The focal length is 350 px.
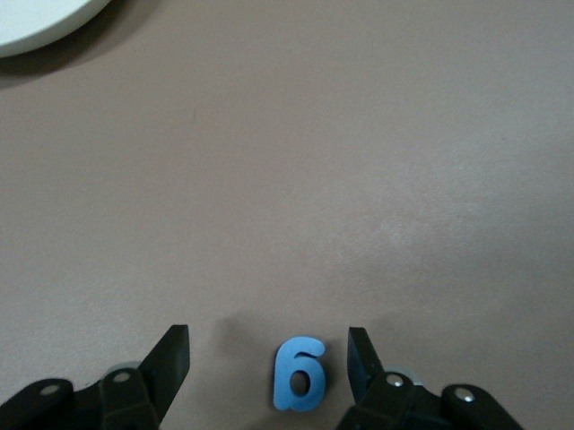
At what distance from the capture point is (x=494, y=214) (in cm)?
18.6

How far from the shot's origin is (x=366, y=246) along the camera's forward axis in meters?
0.182

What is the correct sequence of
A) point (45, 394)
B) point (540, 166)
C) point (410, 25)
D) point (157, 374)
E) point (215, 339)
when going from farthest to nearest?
point (410, 25)
point (540, 166)
point (215, 339)
point (157, 374)
point (45, 394)

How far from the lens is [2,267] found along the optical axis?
0.181 metres

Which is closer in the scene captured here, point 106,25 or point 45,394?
point 45,394

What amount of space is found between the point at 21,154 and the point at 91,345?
0.383 ft

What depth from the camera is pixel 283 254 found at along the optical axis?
18.2 centimetres

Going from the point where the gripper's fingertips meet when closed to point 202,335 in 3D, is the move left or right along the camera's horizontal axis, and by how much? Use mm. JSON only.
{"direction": "left", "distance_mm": 33}

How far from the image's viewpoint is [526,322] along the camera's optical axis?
0.565 feet

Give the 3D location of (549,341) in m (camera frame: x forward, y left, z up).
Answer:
(0.170, -0.128, -0.061)

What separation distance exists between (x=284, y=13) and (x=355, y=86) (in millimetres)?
68

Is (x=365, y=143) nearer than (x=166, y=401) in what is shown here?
No

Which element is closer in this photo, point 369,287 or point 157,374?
point 157,374

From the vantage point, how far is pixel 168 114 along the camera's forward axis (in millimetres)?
203

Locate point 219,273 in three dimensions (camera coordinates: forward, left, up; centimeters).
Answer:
(18.0, 3.6, -2.8)

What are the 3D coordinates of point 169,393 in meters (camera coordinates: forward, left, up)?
(0.133, 0.046, -0.067)

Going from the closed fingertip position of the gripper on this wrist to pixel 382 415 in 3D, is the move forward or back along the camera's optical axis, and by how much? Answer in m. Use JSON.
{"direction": "back", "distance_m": 0.077}

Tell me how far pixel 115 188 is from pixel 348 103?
0.141 metres

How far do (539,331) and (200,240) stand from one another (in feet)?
0.582

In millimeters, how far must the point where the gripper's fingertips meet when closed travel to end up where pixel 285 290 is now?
30

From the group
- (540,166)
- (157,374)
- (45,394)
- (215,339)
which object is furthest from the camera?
(540,166)

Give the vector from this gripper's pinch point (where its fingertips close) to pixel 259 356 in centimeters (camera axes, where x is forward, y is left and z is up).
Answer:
(0.5, 0.4, -0.5)

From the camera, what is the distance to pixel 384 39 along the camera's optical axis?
215 mm

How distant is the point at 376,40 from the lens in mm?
214

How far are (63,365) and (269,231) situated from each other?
4.76 inches

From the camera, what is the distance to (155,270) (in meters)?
0.180

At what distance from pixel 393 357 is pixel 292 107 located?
146mm
